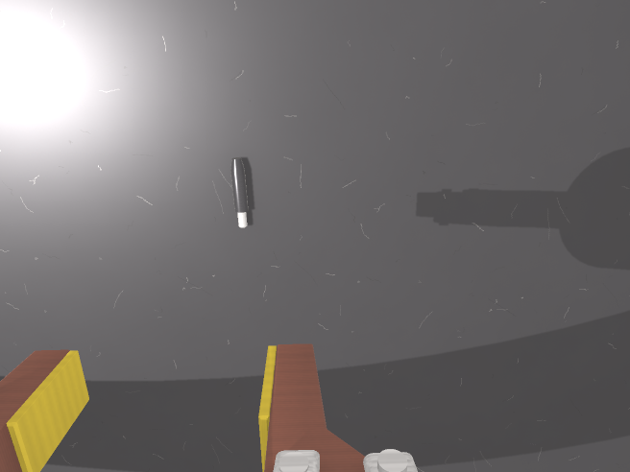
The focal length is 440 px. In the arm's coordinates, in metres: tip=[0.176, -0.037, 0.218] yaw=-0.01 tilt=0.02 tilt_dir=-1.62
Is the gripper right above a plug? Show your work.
Plug: at (239, 190)
Going straight down, the gripper lands at: (256, 187)
Gap right in the image ≈ -0.010 m
Gap up in the image ≈ 0.001 m
Image right, in the arm's axes = (cos(yaw), sin(yaw)) = (cos(-0.01), sin(-0.01)) = (1.000, -0.010)
Image up, in the arm's axes = (-sin(yaw), cos(yaw)) = (0.010, 1.000)
Move = gap right × image right + gap up × image up = -0.010 × (1.000, -0.010) + 0.001 × (0.010, 1.000) = (-0.010, 0.001) m
Goal = tip + move = (0.176, -0.037) + (-0.010, 0.001) = (0.166, -0.036) m
Length of the move = √((-0.010)² + 0.001²) = 0.010 m
Lined up (within 0.02 m)? 0.010 < 0.02, so yes
